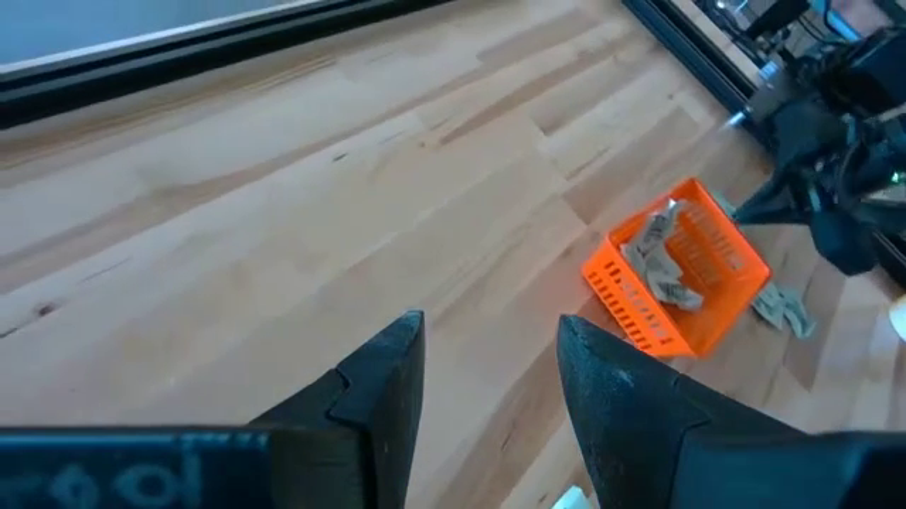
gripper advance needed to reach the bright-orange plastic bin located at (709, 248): 0.31m
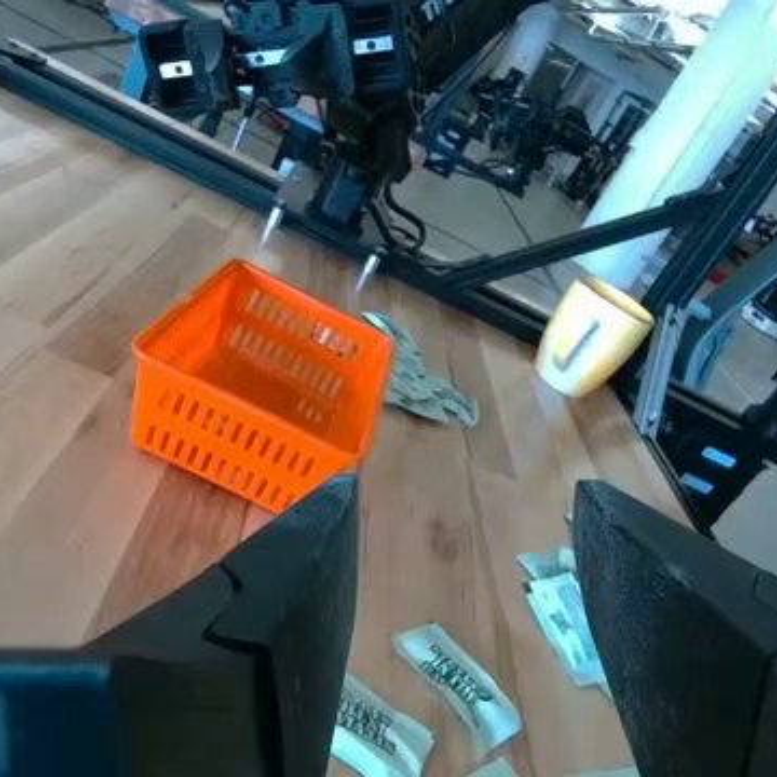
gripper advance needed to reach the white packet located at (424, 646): 0.16m
